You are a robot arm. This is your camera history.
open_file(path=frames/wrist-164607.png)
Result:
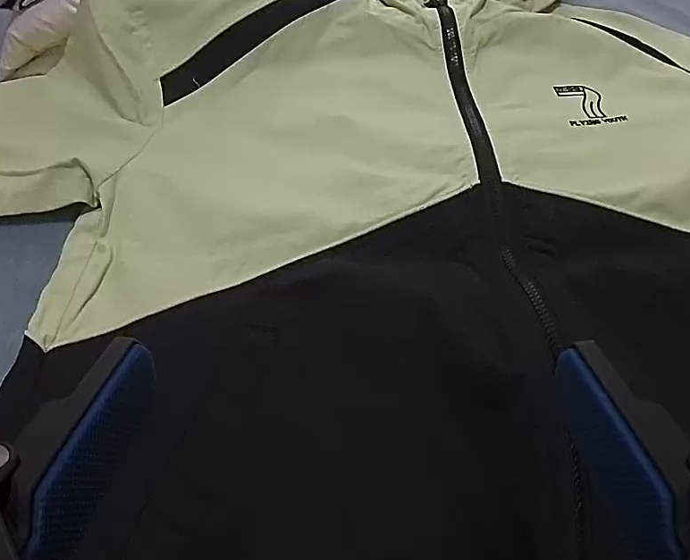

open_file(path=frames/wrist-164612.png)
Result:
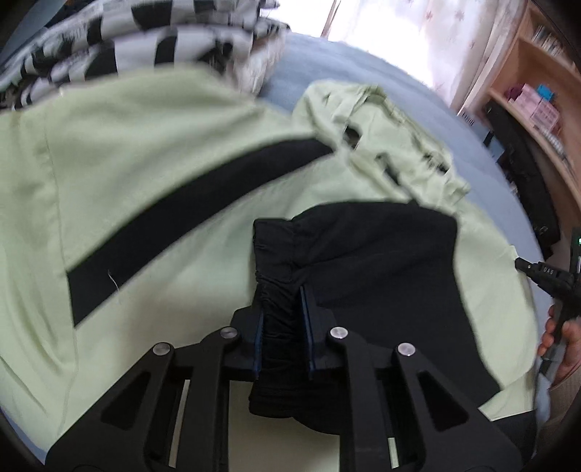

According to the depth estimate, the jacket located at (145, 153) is 9.5 cm from the camera.
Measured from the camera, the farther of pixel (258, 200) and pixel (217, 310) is pixel (258, 200).
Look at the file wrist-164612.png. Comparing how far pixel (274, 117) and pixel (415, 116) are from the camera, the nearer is pixel (274, 117).
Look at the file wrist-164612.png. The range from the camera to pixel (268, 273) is 12.0 cm.
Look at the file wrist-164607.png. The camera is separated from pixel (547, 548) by 21.3 cm.
